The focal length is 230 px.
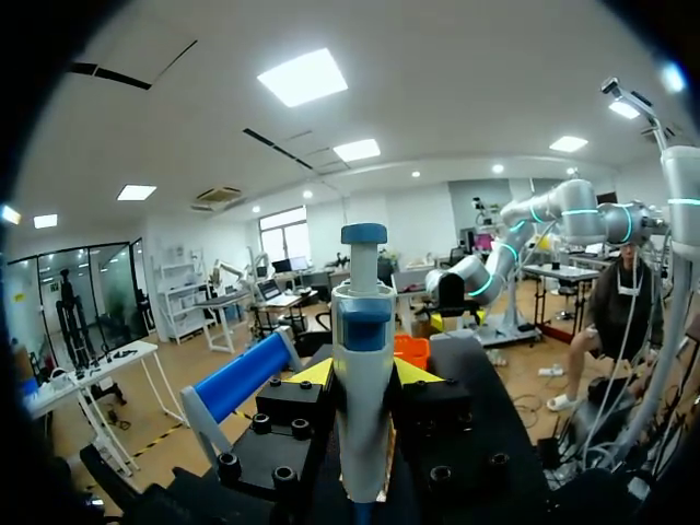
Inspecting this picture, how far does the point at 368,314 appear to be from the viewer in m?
0.077

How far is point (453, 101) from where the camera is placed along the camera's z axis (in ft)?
6.114

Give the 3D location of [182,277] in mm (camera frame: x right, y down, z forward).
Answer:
(-3717, 70, 3757)

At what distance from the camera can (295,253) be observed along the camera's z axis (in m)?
5.861

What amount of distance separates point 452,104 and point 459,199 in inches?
134.91

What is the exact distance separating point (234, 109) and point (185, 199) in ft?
8.752

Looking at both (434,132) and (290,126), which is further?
(434,132)

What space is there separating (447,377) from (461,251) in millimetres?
4691

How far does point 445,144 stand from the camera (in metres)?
3.145

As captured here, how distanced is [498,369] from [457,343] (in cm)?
128.2

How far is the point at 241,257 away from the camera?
5.736 metres

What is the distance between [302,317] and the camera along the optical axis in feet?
9.147

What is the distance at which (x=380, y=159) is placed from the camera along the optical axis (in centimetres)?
362.9

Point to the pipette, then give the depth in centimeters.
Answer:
[362, 371], 7.7 centimeters

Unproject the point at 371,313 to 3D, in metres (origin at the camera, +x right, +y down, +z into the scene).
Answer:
(0.003, 0.013, 0.077)

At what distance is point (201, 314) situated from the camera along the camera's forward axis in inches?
145.08

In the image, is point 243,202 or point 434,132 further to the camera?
point 243,202

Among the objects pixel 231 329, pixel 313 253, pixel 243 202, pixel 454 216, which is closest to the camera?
pixel 231 329
